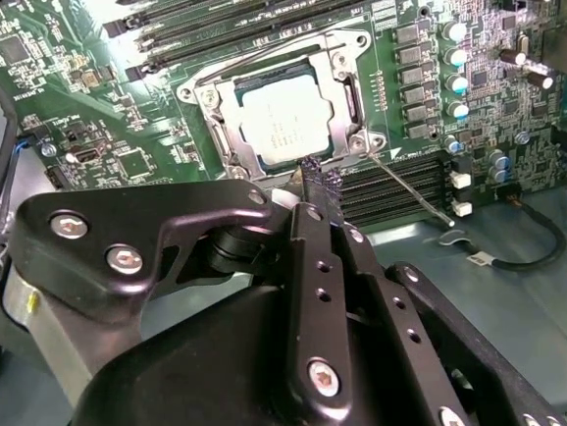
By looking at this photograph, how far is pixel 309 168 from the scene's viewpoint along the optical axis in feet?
0.509

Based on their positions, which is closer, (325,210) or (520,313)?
(325,210)

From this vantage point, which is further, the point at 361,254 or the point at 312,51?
the point at 312,51

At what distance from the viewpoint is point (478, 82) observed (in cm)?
20.7

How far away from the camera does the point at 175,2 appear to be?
179 mm

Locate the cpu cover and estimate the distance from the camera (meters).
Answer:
(346, 98), 0.203 meters

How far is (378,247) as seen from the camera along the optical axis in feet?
0.830

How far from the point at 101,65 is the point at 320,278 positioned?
174 millimetres

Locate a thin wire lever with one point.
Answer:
(405, 186)

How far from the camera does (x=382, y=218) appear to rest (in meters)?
0.249

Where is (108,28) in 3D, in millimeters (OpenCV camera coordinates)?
(-84, -89, 186)

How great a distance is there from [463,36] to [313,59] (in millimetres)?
74

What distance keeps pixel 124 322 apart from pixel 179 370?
0.017 m

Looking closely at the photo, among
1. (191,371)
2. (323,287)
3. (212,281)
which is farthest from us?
(212,281)

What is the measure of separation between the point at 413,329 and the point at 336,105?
14.4 cm

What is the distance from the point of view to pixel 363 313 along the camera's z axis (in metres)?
0.095

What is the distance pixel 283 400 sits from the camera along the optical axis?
0.060 meters

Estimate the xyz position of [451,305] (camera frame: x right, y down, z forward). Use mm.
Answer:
(48, 27, 112)

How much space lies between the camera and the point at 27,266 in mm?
69
